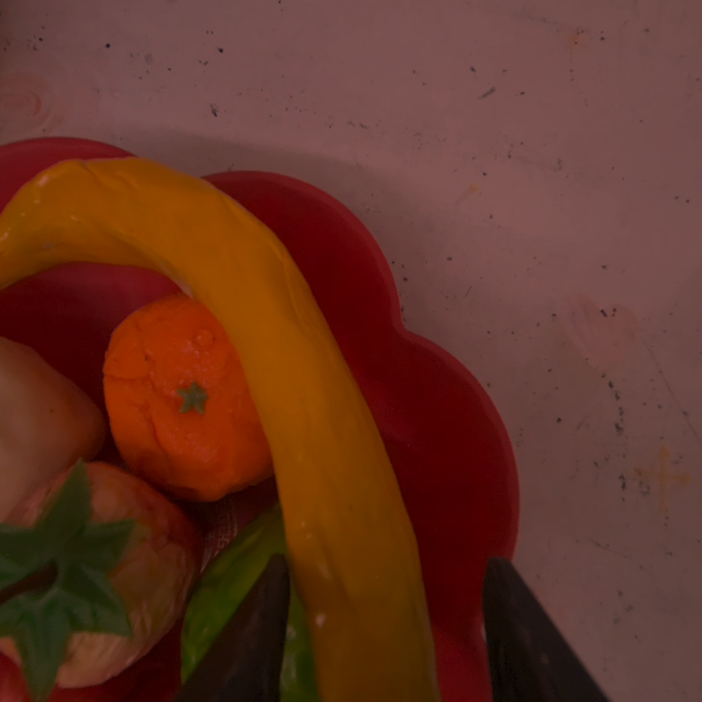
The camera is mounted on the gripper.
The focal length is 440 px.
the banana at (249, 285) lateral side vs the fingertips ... left
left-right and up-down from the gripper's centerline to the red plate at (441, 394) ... 20 mm right; 4 mm up
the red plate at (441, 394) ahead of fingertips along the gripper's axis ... 62 mm
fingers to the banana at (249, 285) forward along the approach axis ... 43 mm
